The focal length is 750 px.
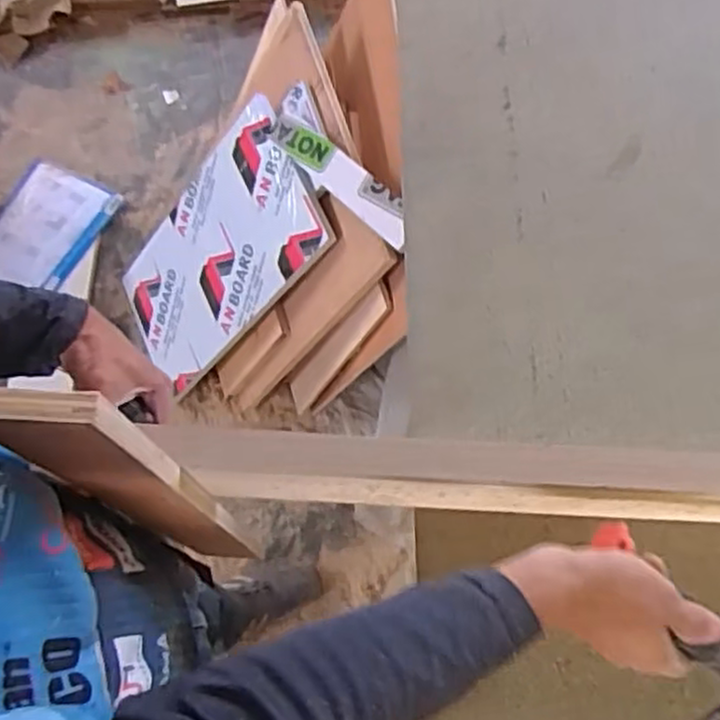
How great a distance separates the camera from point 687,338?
0.688m

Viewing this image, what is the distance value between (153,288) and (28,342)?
962mm

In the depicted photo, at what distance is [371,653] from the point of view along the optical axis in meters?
0.420

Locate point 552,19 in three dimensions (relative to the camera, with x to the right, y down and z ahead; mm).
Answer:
(206, -362, 798)

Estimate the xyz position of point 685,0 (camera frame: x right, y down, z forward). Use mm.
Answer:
(350, -385, 799)

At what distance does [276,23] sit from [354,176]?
0.412 m

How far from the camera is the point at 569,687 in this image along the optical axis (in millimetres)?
592

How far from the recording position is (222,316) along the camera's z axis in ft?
4.474

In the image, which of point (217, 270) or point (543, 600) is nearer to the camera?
point (543, 600)

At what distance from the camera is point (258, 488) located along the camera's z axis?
0.605 metres

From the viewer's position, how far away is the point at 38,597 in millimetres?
441

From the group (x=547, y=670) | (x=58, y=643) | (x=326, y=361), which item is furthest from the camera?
(x=326, y=361)

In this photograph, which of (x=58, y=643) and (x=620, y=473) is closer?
(x=58, y=643)

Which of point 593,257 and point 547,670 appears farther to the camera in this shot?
point 593,257

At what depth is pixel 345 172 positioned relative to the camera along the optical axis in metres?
1.150

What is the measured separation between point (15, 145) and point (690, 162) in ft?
4.859

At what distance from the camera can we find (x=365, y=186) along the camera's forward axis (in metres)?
1.121

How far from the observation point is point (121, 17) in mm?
1793

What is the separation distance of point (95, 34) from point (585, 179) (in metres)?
1.451

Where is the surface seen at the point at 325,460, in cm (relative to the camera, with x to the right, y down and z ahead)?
(-2.5, 7.4, 55.1)

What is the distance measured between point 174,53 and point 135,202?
398mm

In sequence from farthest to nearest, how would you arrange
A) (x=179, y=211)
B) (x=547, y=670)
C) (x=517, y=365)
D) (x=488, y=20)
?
(x=179, y=211)
(x=488, y=20)
(x=517, y=365)
(x=547, y=670)

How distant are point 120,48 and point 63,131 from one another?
0.850 ft
